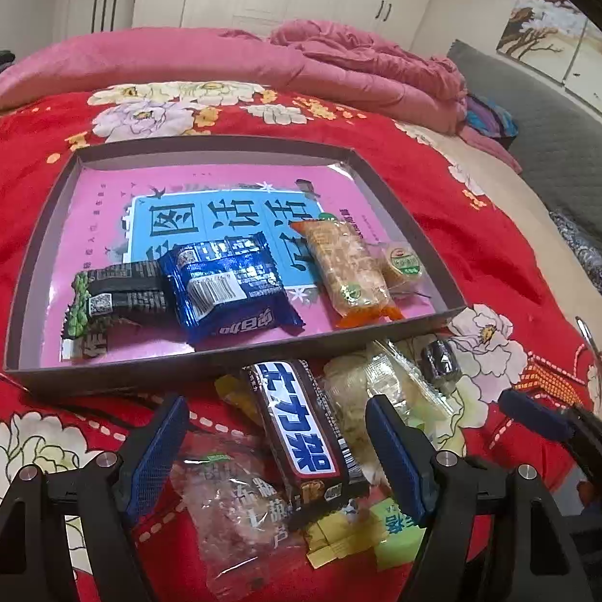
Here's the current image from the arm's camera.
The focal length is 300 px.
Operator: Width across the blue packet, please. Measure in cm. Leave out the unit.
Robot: 6.1
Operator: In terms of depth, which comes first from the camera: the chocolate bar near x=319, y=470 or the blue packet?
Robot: chocolate bar
